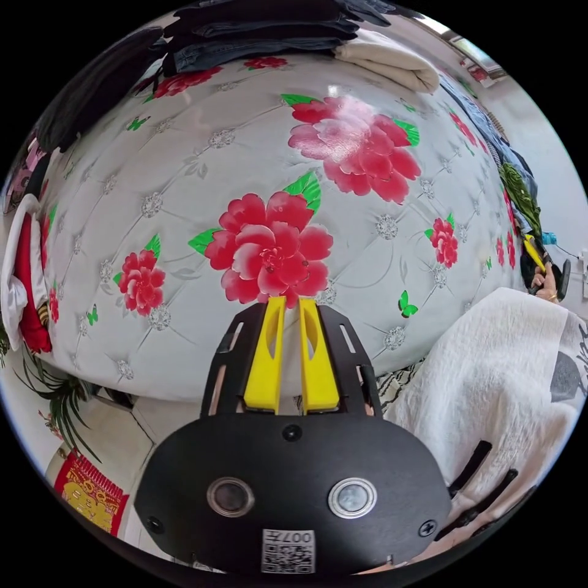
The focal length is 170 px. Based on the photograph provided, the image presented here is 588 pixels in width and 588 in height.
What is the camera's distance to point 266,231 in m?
0.20

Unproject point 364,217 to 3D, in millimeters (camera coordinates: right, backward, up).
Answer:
(96, -214, 113)

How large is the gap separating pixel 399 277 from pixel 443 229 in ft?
0.50

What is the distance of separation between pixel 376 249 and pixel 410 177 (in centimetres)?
16.1

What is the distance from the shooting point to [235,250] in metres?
0.20

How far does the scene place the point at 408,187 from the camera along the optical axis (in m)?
0.21

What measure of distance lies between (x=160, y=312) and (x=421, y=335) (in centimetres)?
41.2

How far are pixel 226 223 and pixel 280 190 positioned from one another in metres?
0.08

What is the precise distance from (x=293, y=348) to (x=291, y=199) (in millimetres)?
193

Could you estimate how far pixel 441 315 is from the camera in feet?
0.83

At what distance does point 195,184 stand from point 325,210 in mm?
182

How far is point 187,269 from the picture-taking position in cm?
19.5

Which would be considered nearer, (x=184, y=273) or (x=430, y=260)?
(x=184, y=273)

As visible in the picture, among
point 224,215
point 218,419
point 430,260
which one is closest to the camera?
point 218,419

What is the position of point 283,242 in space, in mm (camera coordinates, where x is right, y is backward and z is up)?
(-16, -207, 70)

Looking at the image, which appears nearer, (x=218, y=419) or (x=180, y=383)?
(x=218, y=419)

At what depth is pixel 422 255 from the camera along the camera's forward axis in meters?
0.23

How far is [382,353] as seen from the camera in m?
0.24

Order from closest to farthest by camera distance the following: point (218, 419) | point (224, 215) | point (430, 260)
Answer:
point (218, 419)
point (224, 215)
point (430, 260)

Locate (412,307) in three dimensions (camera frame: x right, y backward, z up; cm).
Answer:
(18.6, -23.7, -1.4)

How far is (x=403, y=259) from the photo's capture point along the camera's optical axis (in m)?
0.23

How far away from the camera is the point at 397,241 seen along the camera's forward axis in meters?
0.22

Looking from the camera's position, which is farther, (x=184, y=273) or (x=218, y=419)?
(x=184, y=273)
